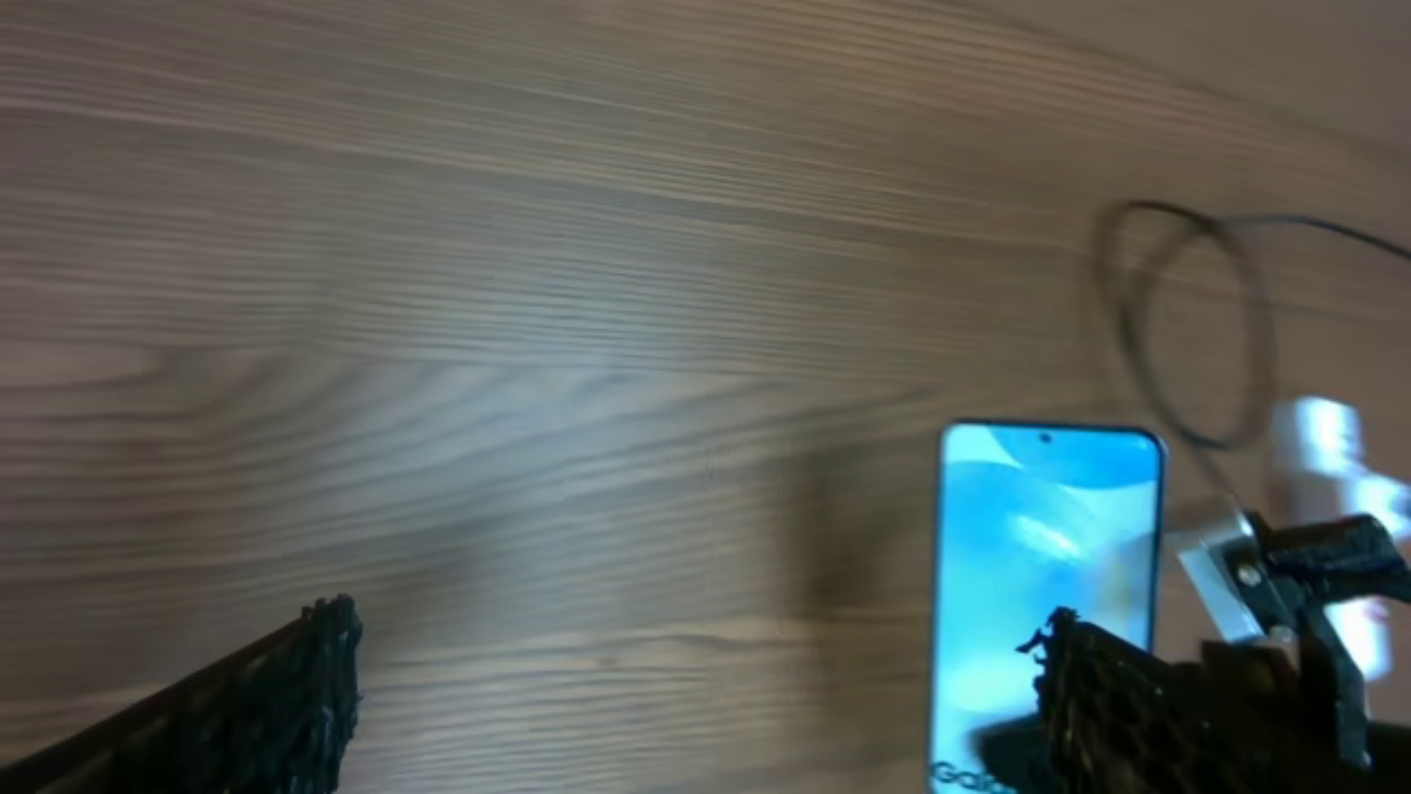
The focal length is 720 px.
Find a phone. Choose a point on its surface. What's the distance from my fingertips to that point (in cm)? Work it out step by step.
Where the fingertips would meet: pixel (700, 652), depth ~ 9.5 cm
Phone: pixel (1050, 486), depth ~ 26.9 cm
Ahead = object depth - fingertip depth = 26.9 - 9.5 = 17.4 cm
Right of the fingertips ~ 13.0 cm
Down from the fingertips ~ -0.1 cm
Straight-line distance = sqrt(ahead**2 + right**2 + down**2) = sqrt(17.4**2 + 13.0**2 + (-0.1)**2) = 21.7 cm
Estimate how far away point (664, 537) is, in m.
0.34
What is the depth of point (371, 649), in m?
0.29
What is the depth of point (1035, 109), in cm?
48.6
